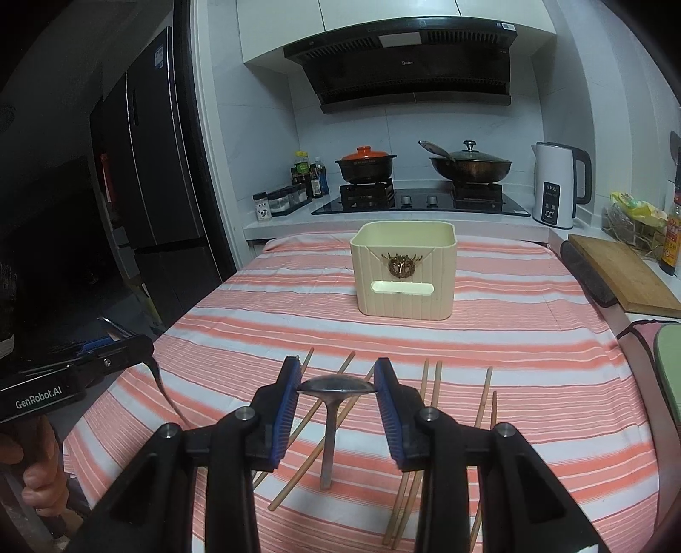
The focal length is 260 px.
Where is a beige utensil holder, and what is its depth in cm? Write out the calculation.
Pixel: (403, 262)
Endpoints: (353, 270), (455, 270)
Size in pixels = 455 - 353 = 102 px
Actual size ≈ 15.3 cm
Depth = focal length · actual size / size in pixels = 260 · 15.3 / 102 = 39.0 cm
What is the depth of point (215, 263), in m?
0.975
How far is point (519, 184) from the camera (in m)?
0.938
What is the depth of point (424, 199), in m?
0.877
